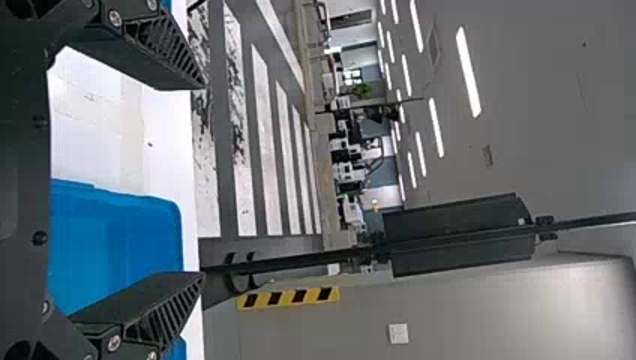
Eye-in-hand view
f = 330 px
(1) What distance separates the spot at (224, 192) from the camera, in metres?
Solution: 2.555 m
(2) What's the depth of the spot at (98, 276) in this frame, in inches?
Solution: 17.5 in
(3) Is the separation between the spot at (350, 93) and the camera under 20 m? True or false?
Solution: True
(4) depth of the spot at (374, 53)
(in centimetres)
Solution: 895.6 cm
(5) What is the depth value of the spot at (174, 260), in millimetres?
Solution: 483 mm
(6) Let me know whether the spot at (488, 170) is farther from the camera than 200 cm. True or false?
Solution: True
